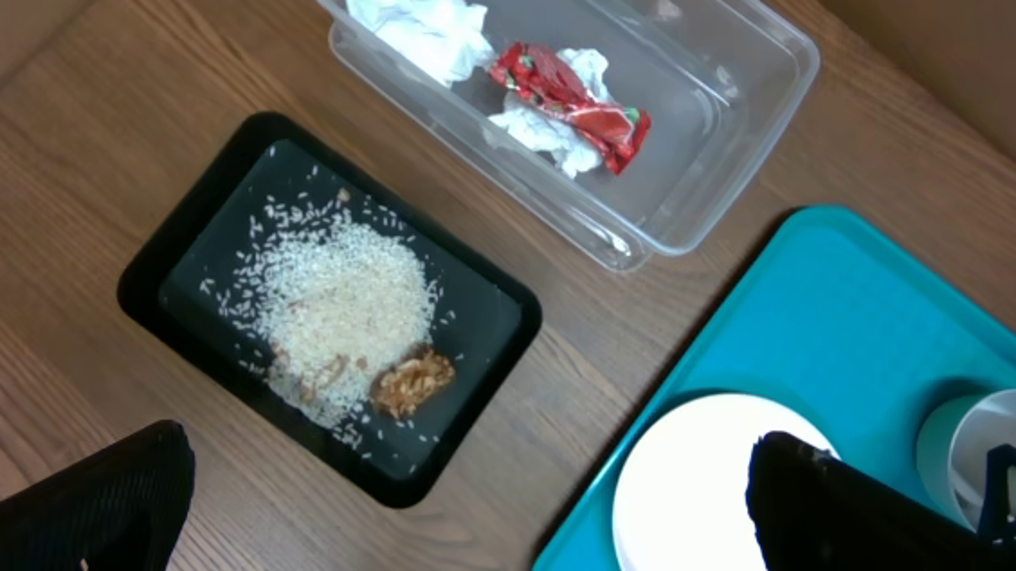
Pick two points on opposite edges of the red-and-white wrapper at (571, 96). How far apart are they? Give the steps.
Real span ≈ 12.7 cm
Edges: (508, 47), (638, 150)
Span in pixels = √((638 - 508)² + (150 - 47)²) = 166 px
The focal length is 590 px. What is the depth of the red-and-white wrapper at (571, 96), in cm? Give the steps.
Distance from the camera = focal length · real span / span in pixels = 590 · 12.7 / 166 = 45.1 cm
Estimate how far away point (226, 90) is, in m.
0.477
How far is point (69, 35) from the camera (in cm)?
47.7
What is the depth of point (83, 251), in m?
0.456
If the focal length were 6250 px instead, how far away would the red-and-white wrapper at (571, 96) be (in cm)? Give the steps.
Distance from the camera = focal length · real span / span in pixels = 6250 · 12.7 / 166 = 478.2 cm
